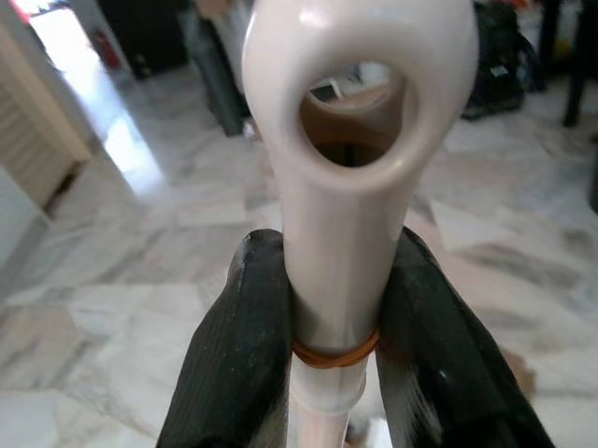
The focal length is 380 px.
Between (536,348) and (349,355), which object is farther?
(536,348)

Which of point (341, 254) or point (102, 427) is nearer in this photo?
point (341, 254)

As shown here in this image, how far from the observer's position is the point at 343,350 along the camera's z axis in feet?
0.27

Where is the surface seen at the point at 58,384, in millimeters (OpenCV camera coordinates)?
(-668, 442, 1050)

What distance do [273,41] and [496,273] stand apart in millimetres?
1045

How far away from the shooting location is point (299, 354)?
0.262 ft

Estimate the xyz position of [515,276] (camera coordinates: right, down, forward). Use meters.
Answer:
(0.541, 0.134, 0.959)

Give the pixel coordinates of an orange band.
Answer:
[334,360]

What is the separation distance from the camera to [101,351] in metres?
1.10

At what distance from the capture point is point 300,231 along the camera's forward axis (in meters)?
0.07

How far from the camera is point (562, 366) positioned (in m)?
0.81

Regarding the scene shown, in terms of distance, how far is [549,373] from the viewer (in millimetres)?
803

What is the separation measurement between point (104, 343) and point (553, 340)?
3.869ft

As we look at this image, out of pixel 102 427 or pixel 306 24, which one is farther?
pixel 102 427

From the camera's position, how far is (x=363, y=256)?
67 millimetres

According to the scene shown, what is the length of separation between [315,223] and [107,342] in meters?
1.26

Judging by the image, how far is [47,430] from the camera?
950mm

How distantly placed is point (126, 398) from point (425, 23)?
43.78 inches
